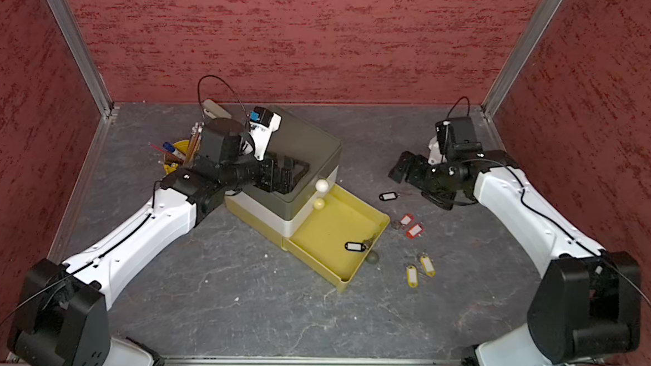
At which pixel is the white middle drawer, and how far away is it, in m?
(257, 207), 0.851 m
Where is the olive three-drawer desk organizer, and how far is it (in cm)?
(277, 215), 82.9 cm
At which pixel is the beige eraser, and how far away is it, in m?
(210, 108), 1.184 m
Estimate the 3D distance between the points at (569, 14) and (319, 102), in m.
0.662
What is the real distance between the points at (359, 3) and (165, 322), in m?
0.860
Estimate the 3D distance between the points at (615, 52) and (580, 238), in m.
0.546
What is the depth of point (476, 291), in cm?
88.5
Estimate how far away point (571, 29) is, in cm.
93.2
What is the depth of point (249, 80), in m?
1.194
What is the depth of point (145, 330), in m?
0.828
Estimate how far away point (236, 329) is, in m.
0.828
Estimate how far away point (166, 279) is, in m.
0.896
